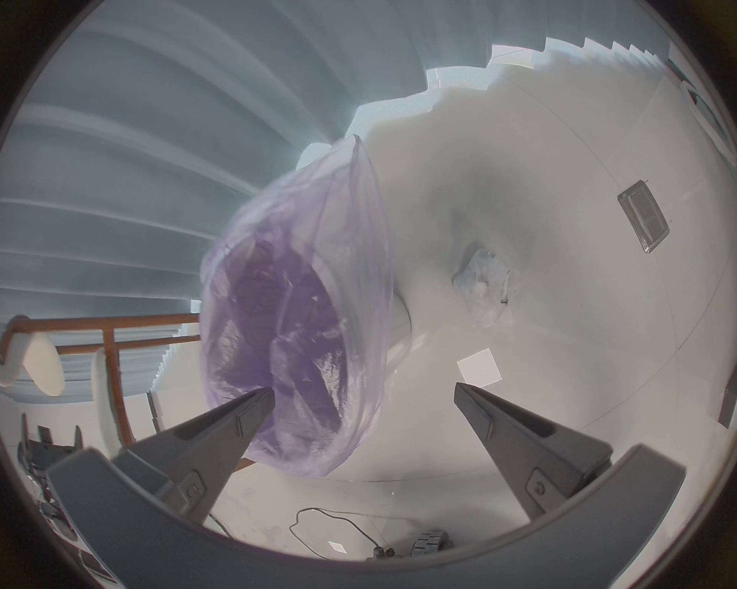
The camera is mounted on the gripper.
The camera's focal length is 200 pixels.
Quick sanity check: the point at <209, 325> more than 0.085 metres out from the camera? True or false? True
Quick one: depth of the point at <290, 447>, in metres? 0.134
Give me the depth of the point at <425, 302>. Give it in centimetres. 32.8
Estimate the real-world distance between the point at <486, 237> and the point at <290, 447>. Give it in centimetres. 37.4
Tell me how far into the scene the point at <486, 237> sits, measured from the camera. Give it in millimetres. 288
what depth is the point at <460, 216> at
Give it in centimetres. 30.7
